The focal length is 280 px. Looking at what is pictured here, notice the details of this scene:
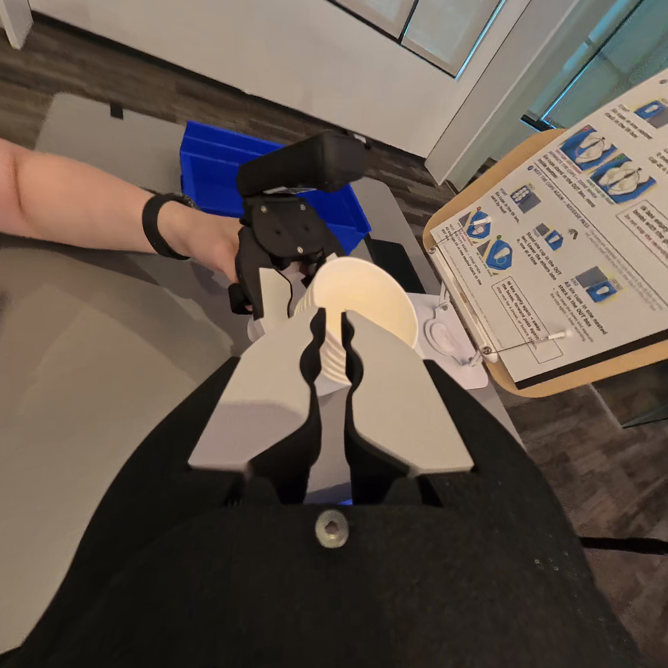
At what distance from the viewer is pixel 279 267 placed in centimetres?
24.3

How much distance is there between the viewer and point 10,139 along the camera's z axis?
1.25 meters

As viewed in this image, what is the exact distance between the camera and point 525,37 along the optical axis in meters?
2.35

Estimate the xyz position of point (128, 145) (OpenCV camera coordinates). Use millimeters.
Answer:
(-374, -345, 512)

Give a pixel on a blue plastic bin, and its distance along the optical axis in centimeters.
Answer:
(224, 169), 52.9 centimeters

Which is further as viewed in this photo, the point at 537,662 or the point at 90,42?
the point at 90,42

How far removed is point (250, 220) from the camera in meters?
0.22

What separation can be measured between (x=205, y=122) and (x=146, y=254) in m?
2.13

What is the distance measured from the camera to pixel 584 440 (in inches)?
70.75

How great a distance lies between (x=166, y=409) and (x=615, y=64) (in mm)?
5179

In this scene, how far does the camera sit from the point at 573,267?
35.4cm

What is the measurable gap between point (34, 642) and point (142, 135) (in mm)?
732

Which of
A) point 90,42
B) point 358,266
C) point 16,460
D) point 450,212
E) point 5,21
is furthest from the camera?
point 90,42

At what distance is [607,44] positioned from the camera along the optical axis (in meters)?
2.84

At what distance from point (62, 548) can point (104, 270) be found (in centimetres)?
30.9

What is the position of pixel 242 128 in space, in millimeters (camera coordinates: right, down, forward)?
(-681, -1535, 2090)

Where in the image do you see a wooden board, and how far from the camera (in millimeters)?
[509, 164], 428 millimeters

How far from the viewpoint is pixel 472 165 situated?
3146mm

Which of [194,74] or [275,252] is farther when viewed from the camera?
[194,74]
